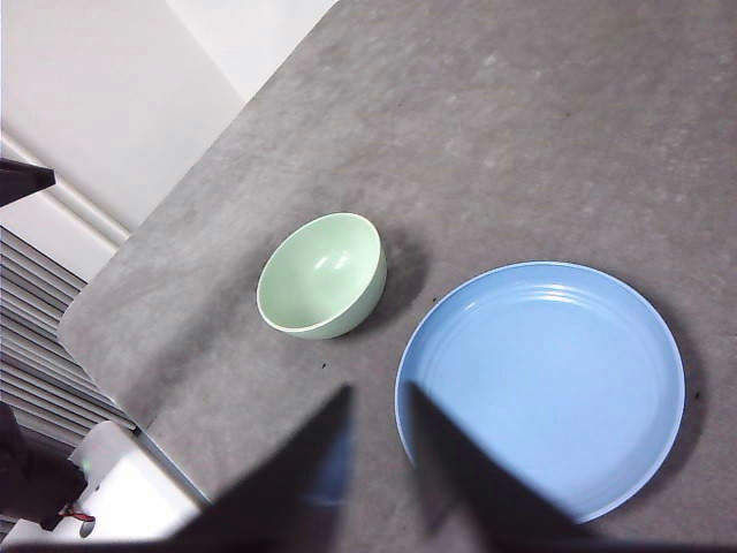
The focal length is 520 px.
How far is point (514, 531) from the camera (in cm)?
6.7
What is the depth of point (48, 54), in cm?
115.6
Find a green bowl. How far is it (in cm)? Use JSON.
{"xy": [320, 282], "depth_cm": 55.6}
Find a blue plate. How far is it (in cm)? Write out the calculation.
Pixel: (548, 360)
Opposite edges: (415, 331), (678, 429)
Size in the image = √((678 − 415)² + (429 − 331)²) = 281 px
Actual size ≈ 19.3 cm
Distance = focal length × actual size ÷ size in the image = 520 × 19.3 ÷ 281 = 35.7 cm
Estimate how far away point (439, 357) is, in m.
0.43
